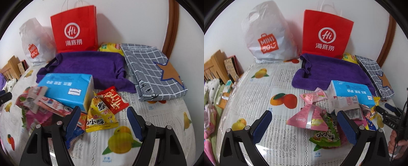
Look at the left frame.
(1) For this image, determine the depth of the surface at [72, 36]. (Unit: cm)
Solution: about 30.6 centimeters
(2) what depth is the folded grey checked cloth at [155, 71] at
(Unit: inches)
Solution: about 10.6 inches
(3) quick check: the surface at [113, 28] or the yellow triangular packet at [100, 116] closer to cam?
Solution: the yellow triangular packet at [100, 116]
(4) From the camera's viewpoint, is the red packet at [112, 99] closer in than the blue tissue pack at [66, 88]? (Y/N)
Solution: N
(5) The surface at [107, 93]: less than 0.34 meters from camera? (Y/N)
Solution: Y
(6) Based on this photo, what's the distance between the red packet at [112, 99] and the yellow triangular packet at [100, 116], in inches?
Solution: about 2.2 inches
